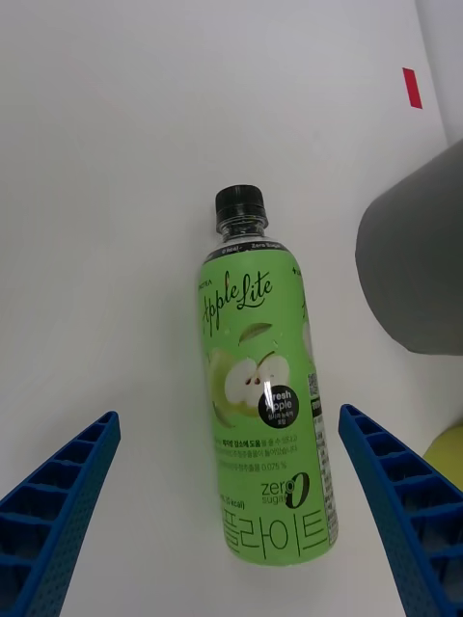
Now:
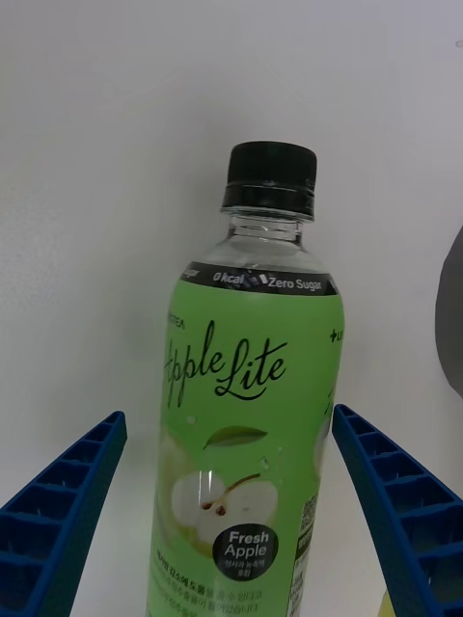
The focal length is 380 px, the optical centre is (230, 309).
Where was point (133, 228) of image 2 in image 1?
[164, 254]
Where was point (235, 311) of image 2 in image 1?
[238, 262]
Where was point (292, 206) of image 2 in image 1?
[254, 212]
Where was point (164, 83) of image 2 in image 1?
[168, 177]
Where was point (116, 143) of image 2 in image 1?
[147, 209]
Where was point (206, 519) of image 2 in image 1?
[250, 390]
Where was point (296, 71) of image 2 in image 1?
[238, 163]
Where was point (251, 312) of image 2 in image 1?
[246, 260]
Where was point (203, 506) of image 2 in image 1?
[246, 383]
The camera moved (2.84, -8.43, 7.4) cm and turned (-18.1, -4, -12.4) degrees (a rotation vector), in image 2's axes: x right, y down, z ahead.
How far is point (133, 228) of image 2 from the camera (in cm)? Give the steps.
Match in image 1: (164, 254)
Lens distortion: small
With the camera's turn undone = (164, 254) rotated by (18.1, 4, 12.4) degrees = (214, 111)
Parallax in y = 111 − 228 = -117 px
Pixels from centre = 111 − 309 = -198 px
Depth = (focal length × move down − pixels from centre × move ahead) ÷ parallax = (380 × (-8.43) − (-198) × 7.4) ÷ (-117) = (-3203.4 − (-1465.2)) ÷ (-117) = -1738.2 ÷ (-117) = 14.9 cm
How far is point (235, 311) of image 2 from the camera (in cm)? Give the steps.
Match in image 1: (238, 262)
Lens distortion: small
With the camera's turn undone = (238, 262) rotated by (18.1, 4, 12.4) degrees = (292, 137)
Parallax in y = 137 − 311 = -174 px
Pixels from centre = 137 − 309 = -172 px
Depth = (focal length × move down − pixels from centre × move ahead) ÷ parallax = (380 × (-8.43) − (-172) × 7.4) ÷ (-174) = (-3203.4 − (-1272.8)) ÷ (-174) = -1930.6 ÷ (-174) = 11.1 cm
